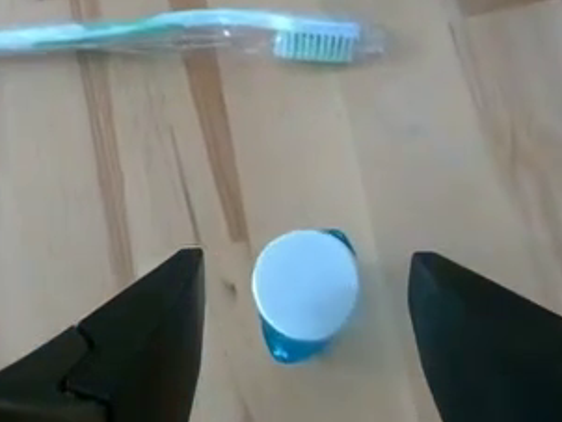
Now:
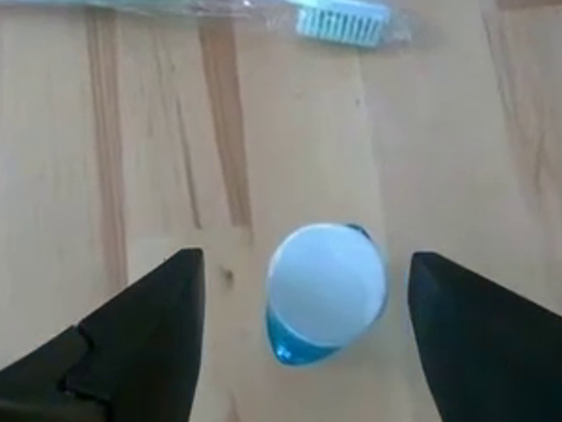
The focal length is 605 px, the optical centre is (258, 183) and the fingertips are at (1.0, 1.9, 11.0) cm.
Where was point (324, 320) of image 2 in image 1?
[309, 317]
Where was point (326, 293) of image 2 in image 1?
[307, 292]
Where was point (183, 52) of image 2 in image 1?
[171, 84]
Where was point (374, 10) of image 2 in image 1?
[345, 28]
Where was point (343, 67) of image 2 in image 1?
[321, 84]
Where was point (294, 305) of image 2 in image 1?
[280, 307]
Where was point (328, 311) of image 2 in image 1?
[312, 309]
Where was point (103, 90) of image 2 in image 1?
[100, 124]
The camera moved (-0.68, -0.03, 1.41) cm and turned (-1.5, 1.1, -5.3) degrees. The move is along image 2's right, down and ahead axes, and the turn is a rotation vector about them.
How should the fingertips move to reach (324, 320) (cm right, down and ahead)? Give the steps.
Same point in image 1: (309, 317)
Lens distortion: small
Without the rotation = (309, 317) rotated by (1.5, -1.1, 5.3) degrees = (285, 304)
Parallax in x = 285 − 324 = -39 px
Pixels from centre = 285 − 258 = 27 px
Depth = (focal length × move right − pixels from centre × move ahead) ÷ parallax = (605 × (-0.68) − 27 × 1.41) ÷ (-39) = (-411.4 − 38.07) ÷ (-39) = -449.47 ÷ (-39) = 11.5 cm
Right of the camera = (x − centre x) × depth ÷ focal length = (324 − 258) × 11.5 ÷ 605 = 1.3 cm
Down from the camera = (y − centre y) × depth ÷ focal length = (320 − 183) × 11.5 ÷ 605 = 2.6 cm
From the fingertips = (right, down, depth) − fingertips = (1.3, 2.6, 11.5) − (1.0, 1.9, 11.0) = (0.3, 0.7, 0.5) cm
Would the fingertips close on that exact spot? yes
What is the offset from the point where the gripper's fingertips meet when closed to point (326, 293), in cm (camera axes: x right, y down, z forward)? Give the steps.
Same point in image 1: (307, 292)
Lens distortion: small
Without the rotation = (307, 292) rotated by (1.5, -1.1, 5.3) degrees = (286, 279)
Parallax in x = 286 − 326 = -40 px
Pixels from centre = 286 − 258 = 28 px
Depth = (focal length × move right − pixels from centre × move ahead) ÷ parallax = (605 × (-0.68) − 28 × 1.41) ÷ (-40) = (-411.4 − 39.48) ÷ (-40) = -450.88 ÷ (-40) = 11.3 cm
Right of the camera = (x − centre x) × depth ÷ focal length = (326 − 258) × 11.3 ÷ 605 = 1.3 cm
Down from the camera = (y − centre y) × depth ÷ focal length = (293 − 183) × 11.3 ÷ 605 = 2.1 cm
From the fingertips = (right, down, depth) − fingertips = (1.3, 2.1, 11.3) − (1.0, 1.9, 11.0) = (0.3, 0.2, 0.3) cm
Would the fingertips close on that exact spot? yes
